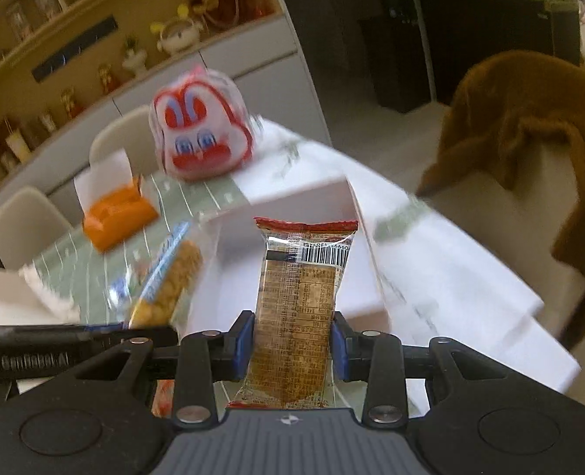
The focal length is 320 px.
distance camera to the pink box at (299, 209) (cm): 42.9
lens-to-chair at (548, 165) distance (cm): 43.8
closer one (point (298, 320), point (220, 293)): point (298, 320)
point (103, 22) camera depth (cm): 111.9
